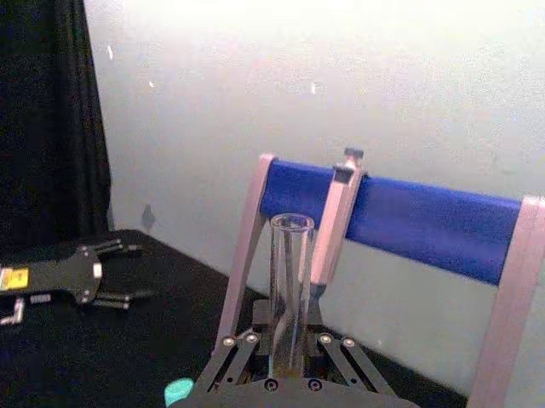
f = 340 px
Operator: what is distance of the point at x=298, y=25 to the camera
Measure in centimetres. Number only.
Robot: 47.4
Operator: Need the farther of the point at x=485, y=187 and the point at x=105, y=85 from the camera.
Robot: point at x=105, y=85
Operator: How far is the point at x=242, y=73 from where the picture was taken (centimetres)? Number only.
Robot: 56.1
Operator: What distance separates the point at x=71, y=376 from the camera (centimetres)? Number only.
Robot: 40.3
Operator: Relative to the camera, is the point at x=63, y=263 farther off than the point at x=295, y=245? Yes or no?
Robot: Yes.
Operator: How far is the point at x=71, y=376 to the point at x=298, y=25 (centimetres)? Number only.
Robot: 54.8
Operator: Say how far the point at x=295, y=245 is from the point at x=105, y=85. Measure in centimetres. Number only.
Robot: 93.8
